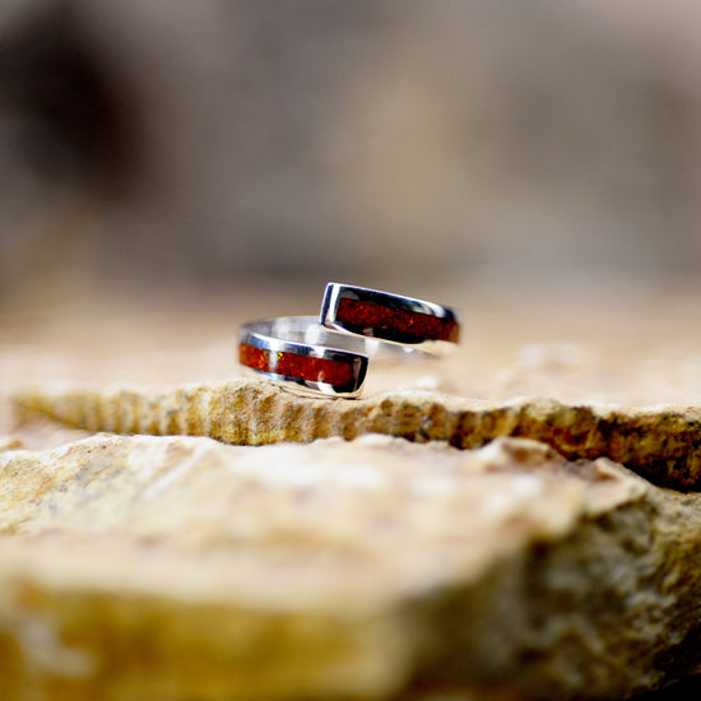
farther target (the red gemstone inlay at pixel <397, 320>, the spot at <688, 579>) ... The red gemstone inlay at pixel <397, 320>.
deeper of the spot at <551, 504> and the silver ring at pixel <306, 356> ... The silver ring at pixel <306, 356>.
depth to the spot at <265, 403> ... 85 millimeters.
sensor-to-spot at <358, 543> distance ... 63 millimeters.
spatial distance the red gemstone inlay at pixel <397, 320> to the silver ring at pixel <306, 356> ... 10 millimeters.
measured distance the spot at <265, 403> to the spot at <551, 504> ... 28 millimeters.
